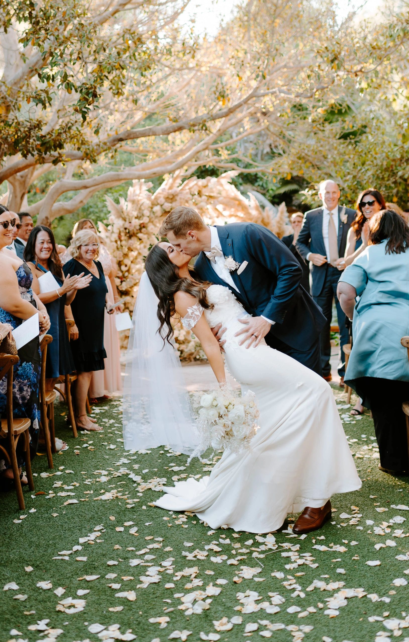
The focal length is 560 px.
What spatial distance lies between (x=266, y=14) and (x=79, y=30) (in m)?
4.54

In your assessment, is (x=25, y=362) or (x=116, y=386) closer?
(x=25, y=362)

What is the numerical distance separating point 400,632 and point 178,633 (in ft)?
2.93

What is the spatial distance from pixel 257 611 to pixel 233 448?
0.83m

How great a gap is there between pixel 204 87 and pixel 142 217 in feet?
12.3

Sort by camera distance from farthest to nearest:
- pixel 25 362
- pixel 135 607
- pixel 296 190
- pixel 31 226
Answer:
pixel 296 190
pixel 31 226
pixel 25 362
pixel 135 607

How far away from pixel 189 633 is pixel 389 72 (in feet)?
29.9

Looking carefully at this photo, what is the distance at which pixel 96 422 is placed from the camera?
232 inches

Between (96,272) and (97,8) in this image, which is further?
(97,8)

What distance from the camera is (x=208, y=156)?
1173 cm

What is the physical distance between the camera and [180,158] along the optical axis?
1038 cm

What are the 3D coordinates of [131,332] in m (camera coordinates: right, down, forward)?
(-0.56, 0.09, 4.32)

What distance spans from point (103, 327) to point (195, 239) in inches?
115

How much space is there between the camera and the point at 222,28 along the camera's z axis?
9.97 m

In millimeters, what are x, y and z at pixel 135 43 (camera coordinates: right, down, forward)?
(-807, -3237, 6555)

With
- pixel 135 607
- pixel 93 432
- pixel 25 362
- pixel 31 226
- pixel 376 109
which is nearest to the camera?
pixel 135 607

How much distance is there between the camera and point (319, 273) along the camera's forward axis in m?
7.10

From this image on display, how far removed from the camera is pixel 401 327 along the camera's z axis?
3.93 m

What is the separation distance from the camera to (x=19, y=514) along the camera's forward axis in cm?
367

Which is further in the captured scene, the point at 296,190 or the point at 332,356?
the point at 296,190

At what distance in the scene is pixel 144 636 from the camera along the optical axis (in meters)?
2.33

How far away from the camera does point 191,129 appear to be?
8.44 meters

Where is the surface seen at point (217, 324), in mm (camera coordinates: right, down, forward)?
(83, 24, 3504)
